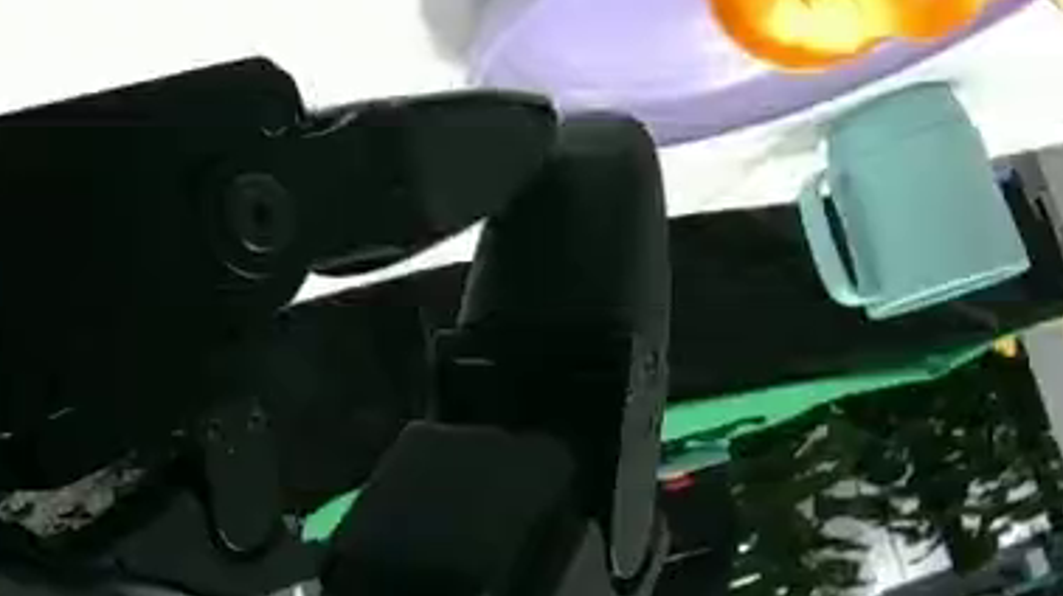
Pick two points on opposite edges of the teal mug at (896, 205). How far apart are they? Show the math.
Real span ≈ 8.7 cm
Edge pixels: (809, 238), (990, 170)
Span in pixels = √((990 − 809)² + (238 − 170)²) = 193 px
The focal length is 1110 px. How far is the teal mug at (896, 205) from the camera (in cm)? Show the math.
Depth = focal length × real span / span in pixels = 1110 × 8.7 / 193 = 50.0 cm
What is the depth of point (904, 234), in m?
0.500
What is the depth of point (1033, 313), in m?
1.116
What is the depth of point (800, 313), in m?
1.023
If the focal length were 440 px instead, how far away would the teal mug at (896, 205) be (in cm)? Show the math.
Depth = focal length × real span / span in pixels = 440 × 8.7 / 193 = 19.8 cm
